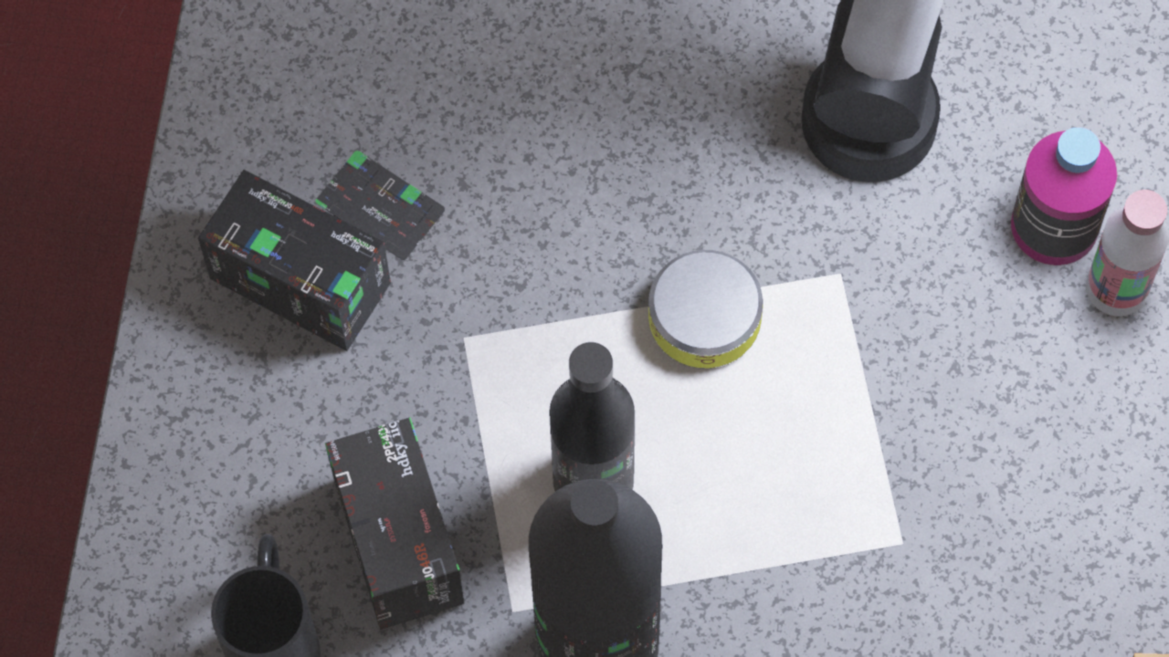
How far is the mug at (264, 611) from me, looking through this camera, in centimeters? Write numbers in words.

Two hundred twenty-eight centimetres

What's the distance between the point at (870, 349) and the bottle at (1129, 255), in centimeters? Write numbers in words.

Twenty-one centimetres

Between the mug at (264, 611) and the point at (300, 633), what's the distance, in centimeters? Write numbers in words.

Eleven centimetres

